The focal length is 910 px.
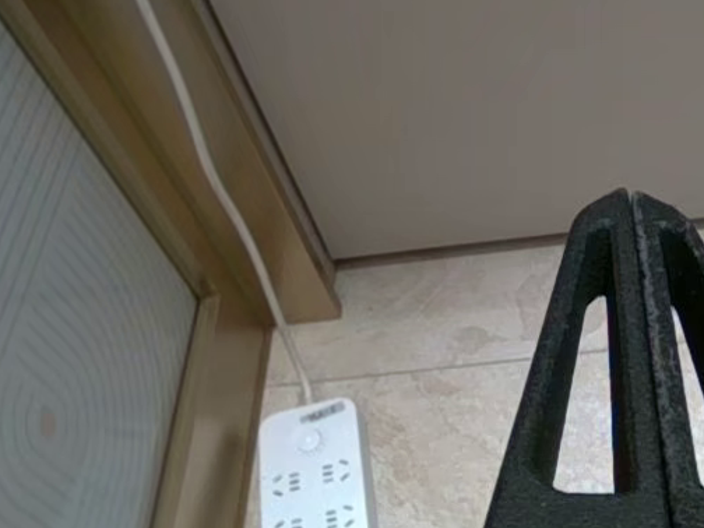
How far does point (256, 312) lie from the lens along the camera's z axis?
36.43 inches

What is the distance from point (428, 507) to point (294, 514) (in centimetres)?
11.3

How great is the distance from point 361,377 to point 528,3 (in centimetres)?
39.8

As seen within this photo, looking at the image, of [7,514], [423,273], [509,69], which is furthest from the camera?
[423,273]

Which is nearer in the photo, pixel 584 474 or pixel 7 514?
pixel 7 514

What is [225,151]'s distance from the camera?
0.770 meters

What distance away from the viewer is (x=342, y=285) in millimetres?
978

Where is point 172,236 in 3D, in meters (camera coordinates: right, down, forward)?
(-0.141, -0.023, 0.797)

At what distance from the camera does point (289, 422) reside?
33.62 inches

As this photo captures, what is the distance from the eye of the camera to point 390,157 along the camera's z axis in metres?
0.832

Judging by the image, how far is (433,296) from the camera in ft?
3.077

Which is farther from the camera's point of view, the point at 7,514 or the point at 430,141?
the point at 430,141

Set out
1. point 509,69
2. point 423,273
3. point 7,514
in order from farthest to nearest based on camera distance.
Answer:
1. point 423,273
2. point 509,69
3. point 7,514

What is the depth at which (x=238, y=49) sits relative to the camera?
2.445ft

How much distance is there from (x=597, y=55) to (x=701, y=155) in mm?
166

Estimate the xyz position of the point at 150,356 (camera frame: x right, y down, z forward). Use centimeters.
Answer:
(-15.1, 7.2, 76.0)

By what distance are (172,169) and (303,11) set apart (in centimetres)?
16.7

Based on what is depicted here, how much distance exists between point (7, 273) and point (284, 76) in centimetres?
27.0

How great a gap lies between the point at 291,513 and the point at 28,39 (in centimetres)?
41.5

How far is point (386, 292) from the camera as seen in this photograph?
957mm

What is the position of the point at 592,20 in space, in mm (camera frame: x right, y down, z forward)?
(187, -192, 693)

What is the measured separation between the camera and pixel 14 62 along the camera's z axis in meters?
0.632

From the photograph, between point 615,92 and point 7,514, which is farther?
point 615,92
